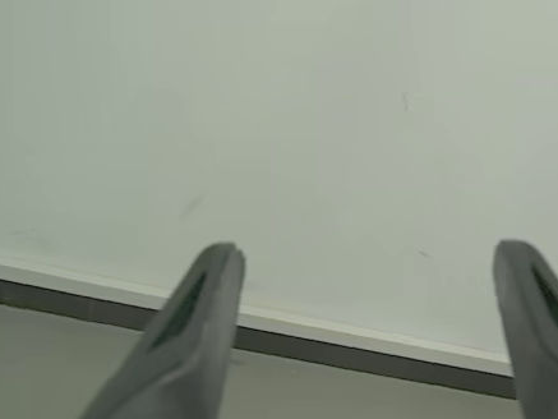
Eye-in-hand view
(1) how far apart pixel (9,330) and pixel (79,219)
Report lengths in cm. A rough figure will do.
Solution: 17 centimetres
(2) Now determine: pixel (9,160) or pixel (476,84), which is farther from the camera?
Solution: pixel (9,160)
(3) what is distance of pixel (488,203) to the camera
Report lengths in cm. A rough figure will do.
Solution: 69 centimetres
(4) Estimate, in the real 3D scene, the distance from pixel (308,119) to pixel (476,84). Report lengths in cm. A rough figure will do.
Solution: 18 centimetres
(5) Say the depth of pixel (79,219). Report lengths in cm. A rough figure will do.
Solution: 76 centimetres
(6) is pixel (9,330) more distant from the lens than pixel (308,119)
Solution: yep
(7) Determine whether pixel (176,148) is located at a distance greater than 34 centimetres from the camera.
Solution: yep
